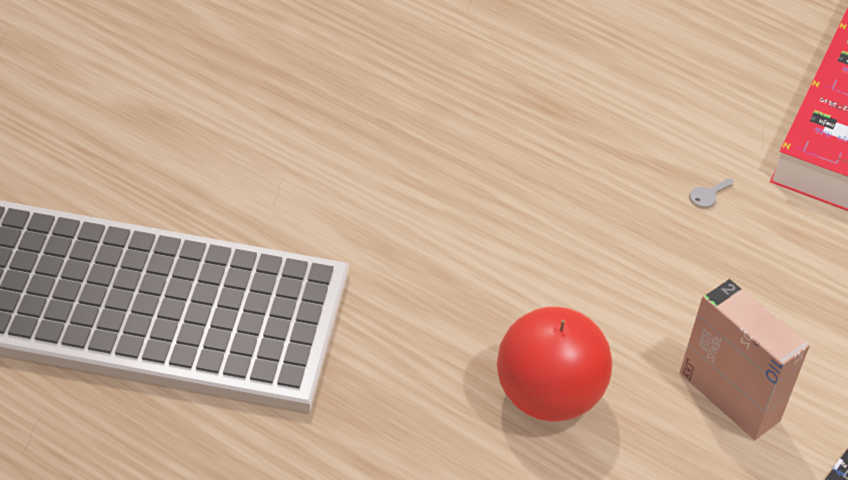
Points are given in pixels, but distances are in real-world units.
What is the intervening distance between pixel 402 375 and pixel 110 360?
0.663 ft

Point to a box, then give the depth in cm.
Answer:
(743, 358), 113.4 cm

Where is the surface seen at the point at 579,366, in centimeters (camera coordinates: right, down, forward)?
(10.3, 8.4, 111.9)

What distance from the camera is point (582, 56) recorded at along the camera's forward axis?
1421mm

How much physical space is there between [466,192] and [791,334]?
298 mm

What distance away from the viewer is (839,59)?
138.7 centimetres

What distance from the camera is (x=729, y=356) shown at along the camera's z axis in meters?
1.15

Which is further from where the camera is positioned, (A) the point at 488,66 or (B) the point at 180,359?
(A) the point at 488,66

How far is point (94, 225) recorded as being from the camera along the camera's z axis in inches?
48.63

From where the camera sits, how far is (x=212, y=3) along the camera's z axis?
4.701ft

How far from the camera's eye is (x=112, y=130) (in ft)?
4.35

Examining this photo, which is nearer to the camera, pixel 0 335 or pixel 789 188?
pixel 0 335

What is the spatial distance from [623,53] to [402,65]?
189 millimetres

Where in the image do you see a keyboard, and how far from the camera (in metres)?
[165, 306], 1.189 metres

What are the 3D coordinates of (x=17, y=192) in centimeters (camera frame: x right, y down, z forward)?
(-30.7, -3.6, 127.4)

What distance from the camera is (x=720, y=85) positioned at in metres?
1.41

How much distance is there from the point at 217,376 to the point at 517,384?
206 mm

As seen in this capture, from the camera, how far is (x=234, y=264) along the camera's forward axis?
1220mm
